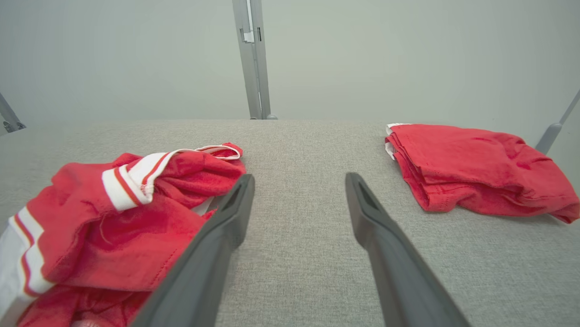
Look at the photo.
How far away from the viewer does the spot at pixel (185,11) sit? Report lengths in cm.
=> 55.7 centimetres
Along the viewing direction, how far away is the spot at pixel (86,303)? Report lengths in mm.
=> 158 millimetres
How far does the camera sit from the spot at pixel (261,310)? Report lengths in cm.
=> 17.5 centimetres
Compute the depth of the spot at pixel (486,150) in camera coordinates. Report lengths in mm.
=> 249 millimetres
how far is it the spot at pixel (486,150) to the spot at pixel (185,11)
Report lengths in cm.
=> 68.5 centimetres
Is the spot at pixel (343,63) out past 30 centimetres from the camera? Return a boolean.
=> true
